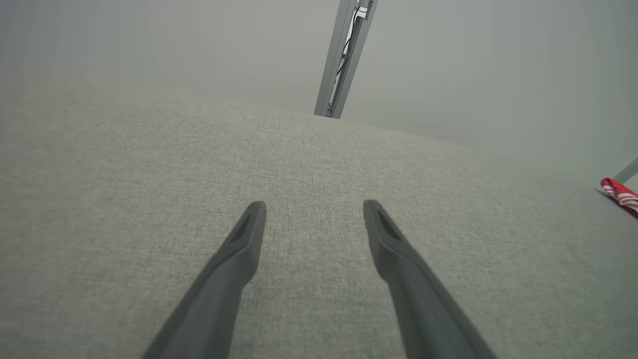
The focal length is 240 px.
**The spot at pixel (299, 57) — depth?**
53.7 centimetres or so.

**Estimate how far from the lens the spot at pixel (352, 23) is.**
Maybe 50.8 centimetres.

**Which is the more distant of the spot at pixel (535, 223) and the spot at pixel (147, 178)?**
Farther: the spot at pixel (535, 223)

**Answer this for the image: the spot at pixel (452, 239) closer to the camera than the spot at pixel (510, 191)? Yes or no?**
Yes

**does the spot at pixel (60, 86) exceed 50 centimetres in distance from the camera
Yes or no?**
No

